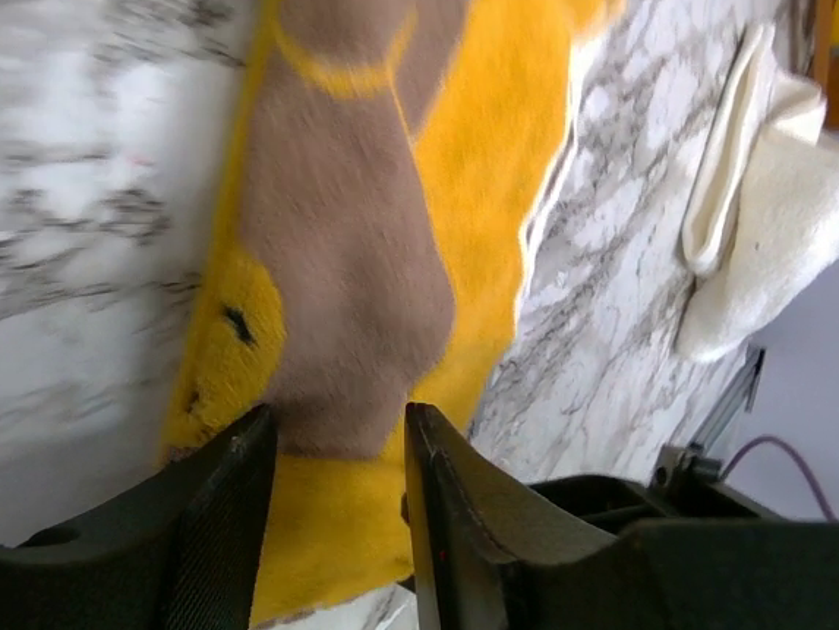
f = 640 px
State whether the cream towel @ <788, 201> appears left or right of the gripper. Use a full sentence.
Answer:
To bring the tool in line with the cream towel @ <788, 201>, nudge it right.
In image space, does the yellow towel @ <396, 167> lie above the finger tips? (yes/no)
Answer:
Yes.
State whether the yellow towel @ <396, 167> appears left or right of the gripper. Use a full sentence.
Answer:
To bring the tool in line with the yellow towel @ <396, 167>, nudge it right.
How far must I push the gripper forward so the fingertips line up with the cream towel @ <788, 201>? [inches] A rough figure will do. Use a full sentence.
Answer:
Projected onto the approach axis, the distance from the fingertips to the cream towel @ <788, 201> comes to 9 inches.
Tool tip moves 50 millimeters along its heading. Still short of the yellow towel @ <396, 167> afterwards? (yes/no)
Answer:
no
